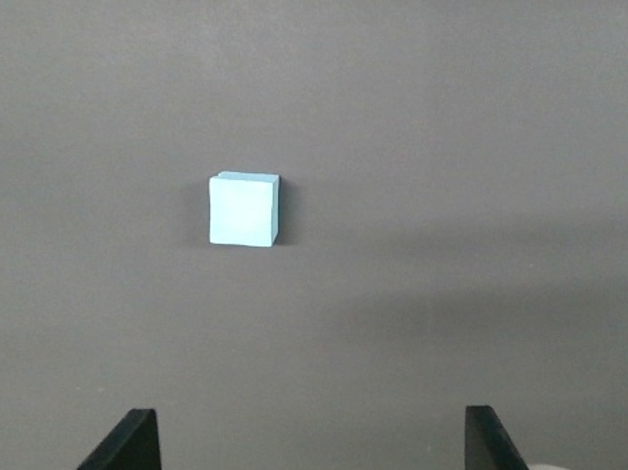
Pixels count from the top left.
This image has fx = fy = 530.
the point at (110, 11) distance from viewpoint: 51 cm
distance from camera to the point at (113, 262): 57 cm
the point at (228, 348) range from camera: 59 cm
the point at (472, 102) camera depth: 52 cm
